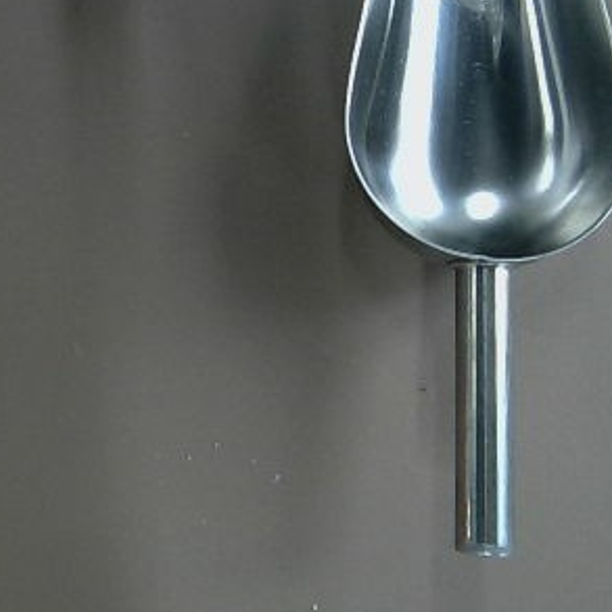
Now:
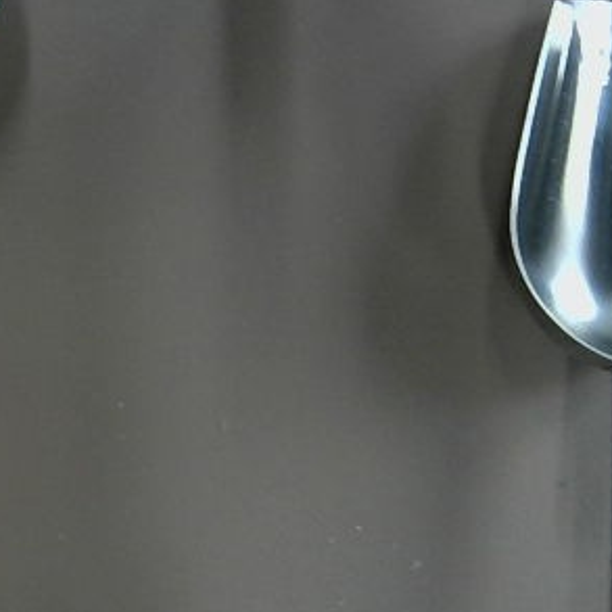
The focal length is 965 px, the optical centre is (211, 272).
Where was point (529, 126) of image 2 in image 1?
[364, 24]
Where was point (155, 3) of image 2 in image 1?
out of view
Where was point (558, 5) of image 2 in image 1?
out of view
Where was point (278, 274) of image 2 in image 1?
[127, 192]
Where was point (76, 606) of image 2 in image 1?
out of view
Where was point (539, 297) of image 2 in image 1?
[376, 195]
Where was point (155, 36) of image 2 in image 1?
out of view
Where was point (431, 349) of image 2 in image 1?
[285, 262]
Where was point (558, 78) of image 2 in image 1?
out of view
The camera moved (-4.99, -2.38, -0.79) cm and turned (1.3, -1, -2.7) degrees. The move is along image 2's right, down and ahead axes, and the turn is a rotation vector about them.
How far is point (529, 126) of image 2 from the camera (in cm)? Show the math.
Same point in image 1: (364, 24)
Lens distortion: small
Corrected for the turn = (364, 24) rotated by (-1.3, 1, 2.7) degrees = (391, 54)
Disparity in x = 391 − 529 = -138 px
Pixels from centre = 391 − 211 = 180 px
Depth = (focal length × move right − pixels from centre × move ahead) ÷ disparity = (965 × (-4.99) − 180 × (-0.79)) ÷ (-138) = (-4815.35 − (-142.2)) ÷ (-138) = -4673.15 ÷ (-138) = 33.9 cm
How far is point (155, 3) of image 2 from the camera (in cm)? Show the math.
Same point in image 1: out of view, so can't triangulate
Estimated depth ≈ 38.0 cm
